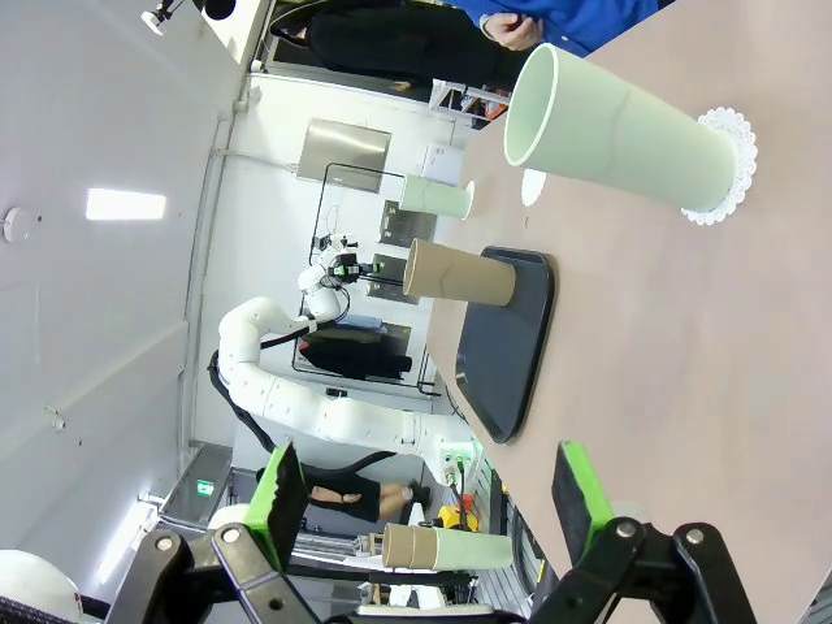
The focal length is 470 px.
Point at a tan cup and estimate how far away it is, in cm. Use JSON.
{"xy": [440, 272], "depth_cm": 66.6}
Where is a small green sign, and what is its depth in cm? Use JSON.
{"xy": [203, 486], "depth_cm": 437.4}
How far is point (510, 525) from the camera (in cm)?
88.2
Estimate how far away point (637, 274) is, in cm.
39.4
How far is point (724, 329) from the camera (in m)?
0.278
